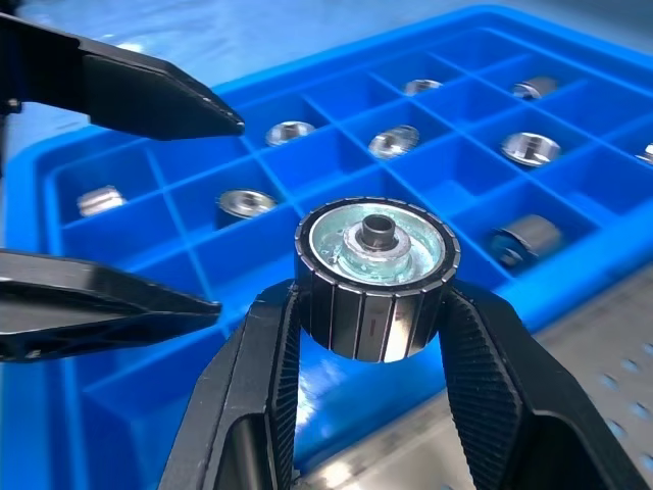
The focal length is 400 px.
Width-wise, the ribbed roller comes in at 3.3 centimetres.
